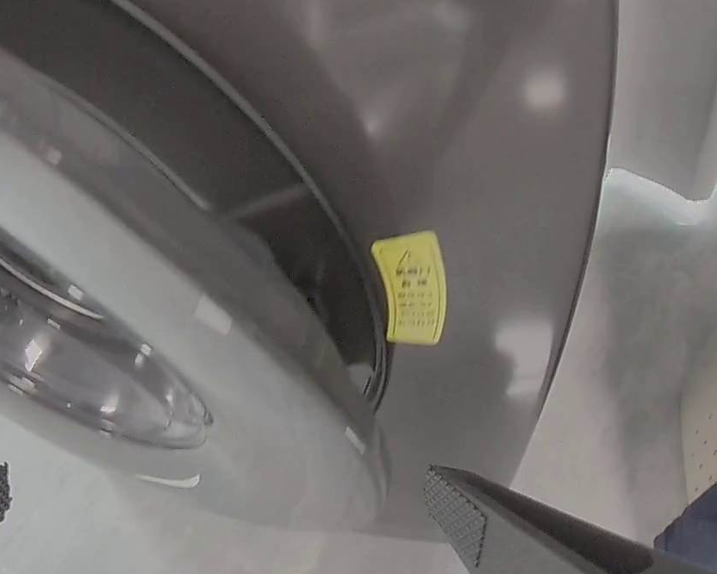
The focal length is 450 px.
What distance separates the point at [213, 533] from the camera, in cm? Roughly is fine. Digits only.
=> 55
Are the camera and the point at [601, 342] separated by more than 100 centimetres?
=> nope
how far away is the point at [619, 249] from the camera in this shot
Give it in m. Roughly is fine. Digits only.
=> 0.72
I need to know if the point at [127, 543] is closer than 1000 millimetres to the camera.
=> yep
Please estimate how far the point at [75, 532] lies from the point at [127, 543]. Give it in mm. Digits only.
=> 102
